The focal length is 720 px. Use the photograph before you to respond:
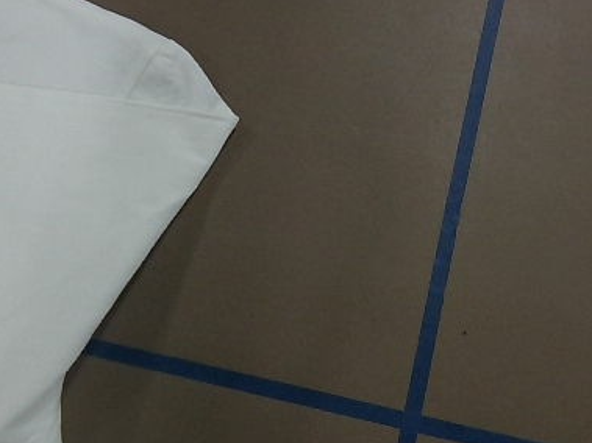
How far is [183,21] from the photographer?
0.468 m

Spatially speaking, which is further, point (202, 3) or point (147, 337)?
point (202, 3)

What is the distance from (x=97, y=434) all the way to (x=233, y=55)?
243 millimetres

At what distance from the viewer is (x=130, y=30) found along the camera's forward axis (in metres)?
0.463

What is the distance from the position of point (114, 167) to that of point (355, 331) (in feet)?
0.578

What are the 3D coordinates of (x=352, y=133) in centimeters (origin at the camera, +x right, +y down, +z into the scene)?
(3.5, -5.6, 45.3)

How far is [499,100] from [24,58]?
304 millimetres

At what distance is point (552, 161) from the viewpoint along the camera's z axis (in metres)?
0.448

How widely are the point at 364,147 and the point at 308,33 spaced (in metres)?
0.085

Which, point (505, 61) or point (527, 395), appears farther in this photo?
point (505, 61)

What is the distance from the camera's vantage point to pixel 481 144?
450 mm

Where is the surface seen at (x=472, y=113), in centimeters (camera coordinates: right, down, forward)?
(11.2, -6.9, 45.5)

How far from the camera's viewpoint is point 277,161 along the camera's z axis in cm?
44.9

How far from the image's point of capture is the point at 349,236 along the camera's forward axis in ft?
1.442

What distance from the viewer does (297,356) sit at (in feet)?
1.396

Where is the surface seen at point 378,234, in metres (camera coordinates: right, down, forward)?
(0.051, 0.008, 0.440)

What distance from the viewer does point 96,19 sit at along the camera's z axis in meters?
0.466

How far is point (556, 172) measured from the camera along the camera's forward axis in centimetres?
44.6

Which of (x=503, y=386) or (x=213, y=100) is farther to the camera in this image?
(x=213, y=100)

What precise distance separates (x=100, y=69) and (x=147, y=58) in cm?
3.0

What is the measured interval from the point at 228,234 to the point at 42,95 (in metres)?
0.147
